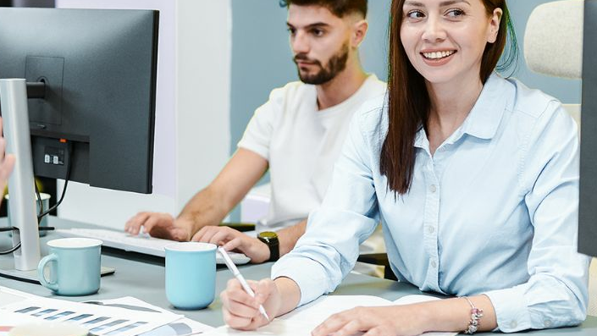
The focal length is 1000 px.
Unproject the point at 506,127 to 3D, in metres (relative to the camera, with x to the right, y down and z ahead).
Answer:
(0.37, -0.07, 1.80)

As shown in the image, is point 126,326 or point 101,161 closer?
point 126,326

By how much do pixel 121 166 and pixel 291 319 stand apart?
18.3 inches

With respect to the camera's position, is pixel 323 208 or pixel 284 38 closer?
pixel 323 208

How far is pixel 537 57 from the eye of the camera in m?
1.82

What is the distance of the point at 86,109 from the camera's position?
5.96 ft

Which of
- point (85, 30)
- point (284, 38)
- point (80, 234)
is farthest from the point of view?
point (284, 38)

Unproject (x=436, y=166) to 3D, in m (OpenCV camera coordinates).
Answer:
(0.25, 0.00, 1.85)

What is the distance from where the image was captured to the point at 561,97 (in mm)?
2863

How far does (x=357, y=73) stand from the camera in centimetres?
287

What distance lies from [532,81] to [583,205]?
1790 millimetres

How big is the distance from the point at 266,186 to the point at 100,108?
5.55 ft

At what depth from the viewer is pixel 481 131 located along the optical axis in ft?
5.88

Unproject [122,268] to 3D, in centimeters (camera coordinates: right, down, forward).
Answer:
(-33, 19, 191)

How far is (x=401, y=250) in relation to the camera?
187 cm

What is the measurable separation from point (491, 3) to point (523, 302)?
26.3 inches

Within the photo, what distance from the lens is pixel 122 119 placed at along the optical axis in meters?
1.77

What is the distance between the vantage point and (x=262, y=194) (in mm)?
3360

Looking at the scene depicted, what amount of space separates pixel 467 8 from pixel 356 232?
0.47 m

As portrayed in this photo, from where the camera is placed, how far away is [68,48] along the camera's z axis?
1828 mm

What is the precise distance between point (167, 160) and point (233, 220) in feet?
1.17

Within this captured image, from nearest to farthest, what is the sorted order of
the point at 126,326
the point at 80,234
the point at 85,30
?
the point at 126,326 < the point at 85,30 < the point at 80,234

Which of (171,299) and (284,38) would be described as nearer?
(171,299)
